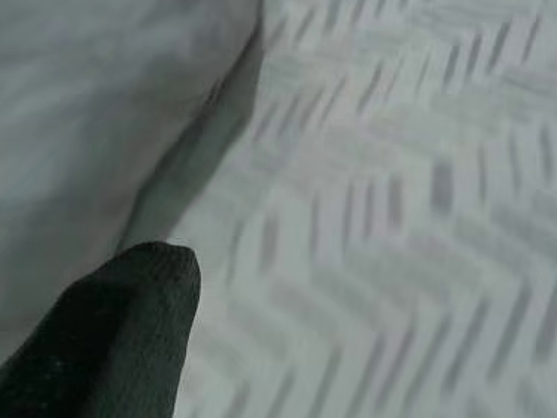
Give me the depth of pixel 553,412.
8.1 inches
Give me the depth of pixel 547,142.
10.2 inches
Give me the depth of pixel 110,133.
9.7 inches
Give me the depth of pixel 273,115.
12.4 inches
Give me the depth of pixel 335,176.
11.2 inches
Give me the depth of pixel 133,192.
10.4 inches
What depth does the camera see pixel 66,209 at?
9.3 inches
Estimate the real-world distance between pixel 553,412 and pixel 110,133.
7.8 inches
